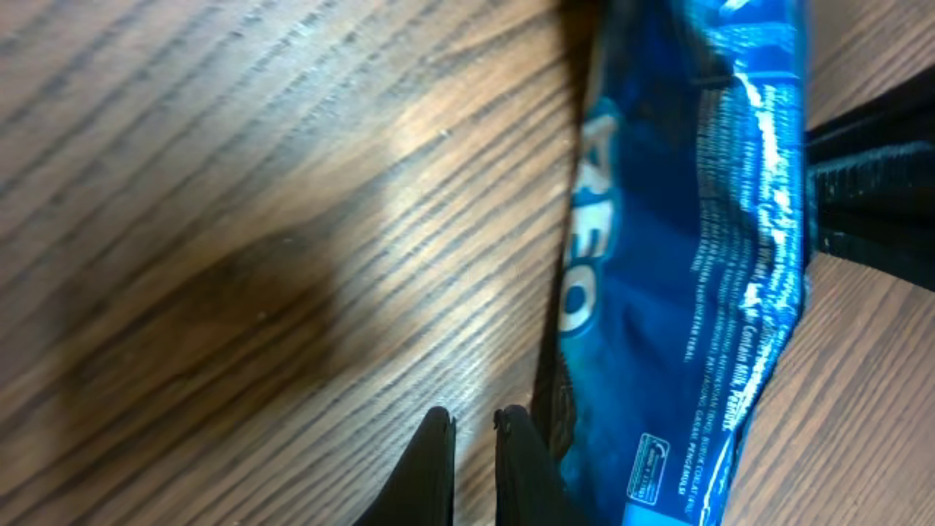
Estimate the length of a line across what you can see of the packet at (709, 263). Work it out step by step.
Actual size ≈ 5.1 cm
Opposite edges: (564, 263), (804, 263)
Size in the image = 804 − 564 = 240 px
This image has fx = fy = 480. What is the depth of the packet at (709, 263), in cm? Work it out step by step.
Distance = focal length × actual size / size in the image = 480 × 5.1 / 240 = 10.2 cm
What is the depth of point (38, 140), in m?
0.085
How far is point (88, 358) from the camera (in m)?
0.093
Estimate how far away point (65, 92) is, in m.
0.086
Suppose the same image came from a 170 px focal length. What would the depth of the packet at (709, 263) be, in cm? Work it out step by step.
Distance = focal length × actual size / size in the image = 170 × 5.1 / 240 = 3.6 cm
